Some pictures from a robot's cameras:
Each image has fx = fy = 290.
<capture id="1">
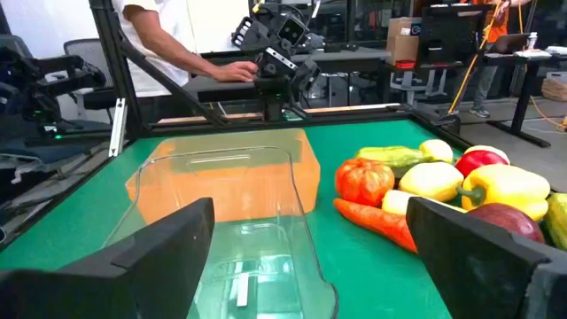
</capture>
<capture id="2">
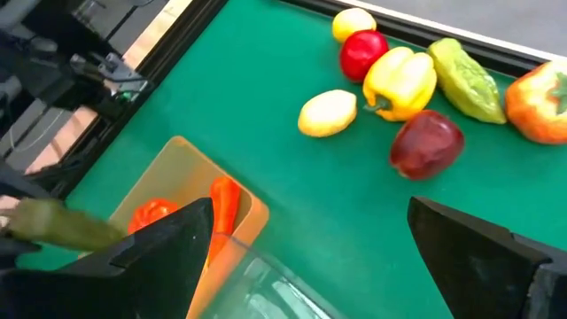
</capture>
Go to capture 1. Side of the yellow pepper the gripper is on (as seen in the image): left
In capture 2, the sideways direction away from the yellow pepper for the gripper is left.
